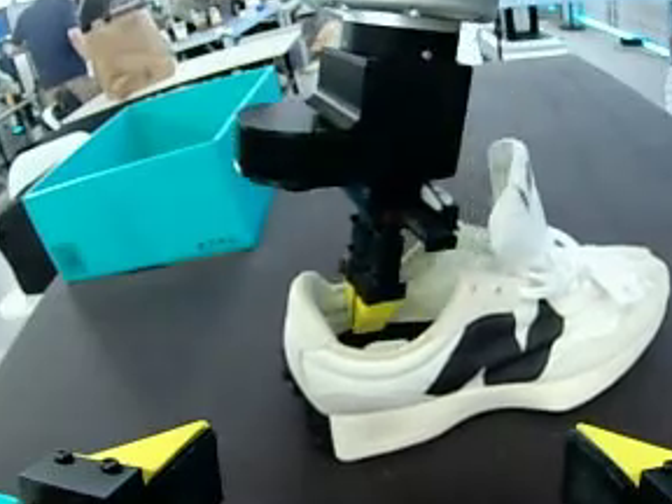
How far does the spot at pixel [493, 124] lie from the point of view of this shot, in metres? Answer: ~0.74 metres
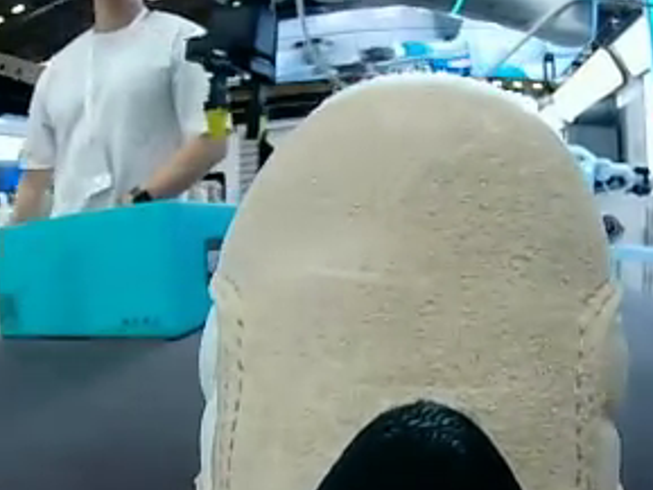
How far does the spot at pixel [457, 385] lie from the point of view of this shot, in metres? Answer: ~0.06 metres
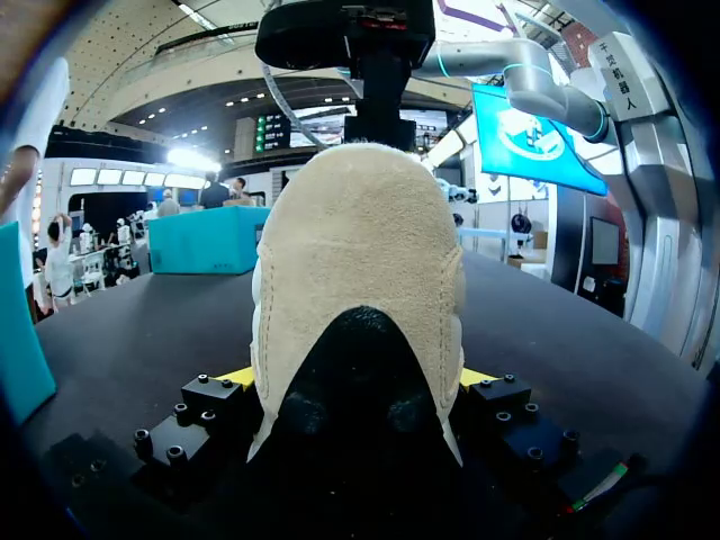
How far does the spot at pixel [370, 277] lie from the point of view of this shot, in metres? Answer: ~0.07 metres
